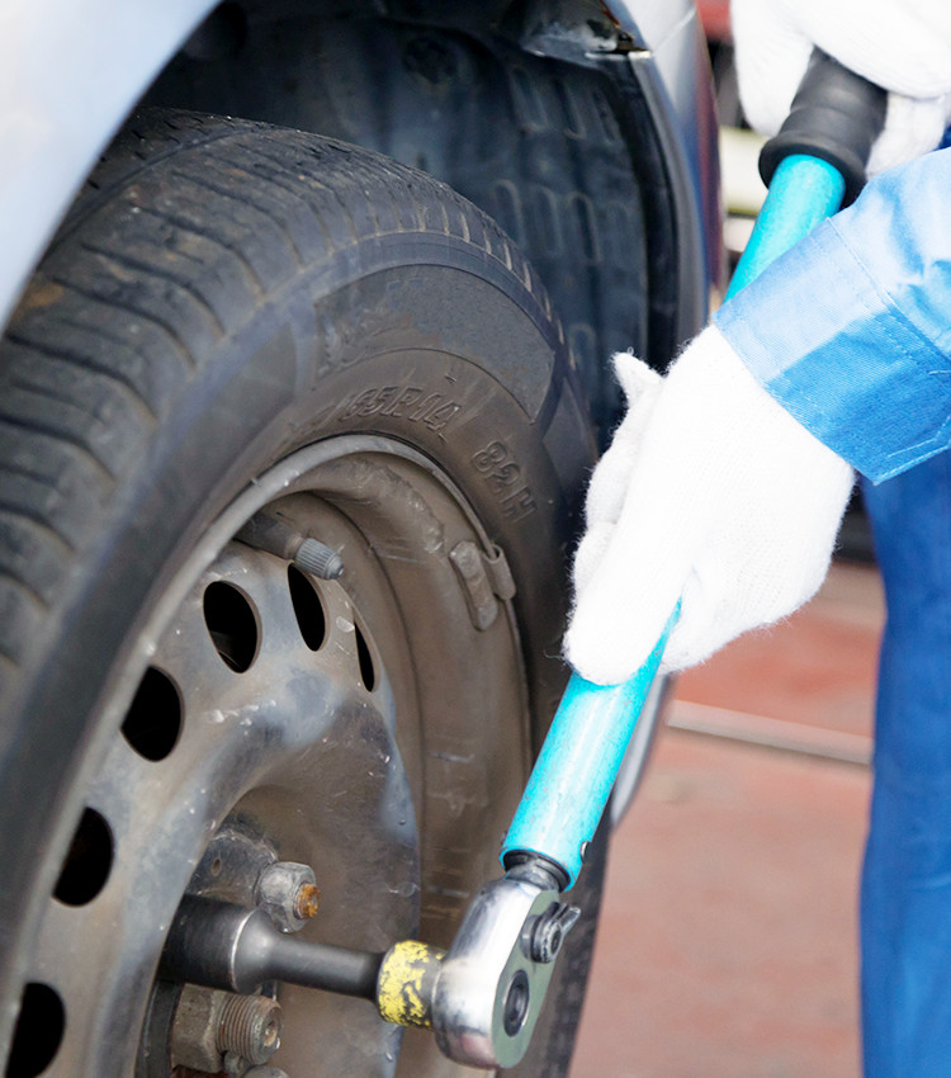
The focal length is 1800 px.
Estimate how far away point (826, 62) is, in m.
0.810
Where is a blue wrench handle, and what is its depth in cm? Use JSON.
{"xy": [781, 222], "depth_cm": 74.8}
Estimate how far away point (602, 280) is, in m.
0.864
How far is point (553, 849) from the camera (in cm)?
65.5
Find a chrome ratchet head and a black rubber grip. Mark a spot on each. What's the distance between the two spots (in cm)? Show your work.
Chrome ratchet head: at (498, 970), depth ≈ 61.5 cm
Black rubber grip: at (829, 122), depth ≈ 77.0 cm
Offset across the image ≈ 35.6 cm
Depth offset = 77.0 - 61.5 = 15.5 cm
Total distance = sqrt(offset across the image^2 + depth offset^2) = sqrt(35.6^2 + 15.5^2) = 38.8 cm
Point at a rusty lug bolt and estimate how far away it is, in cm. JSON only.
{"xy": [250, 1027], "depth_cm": 67.1}
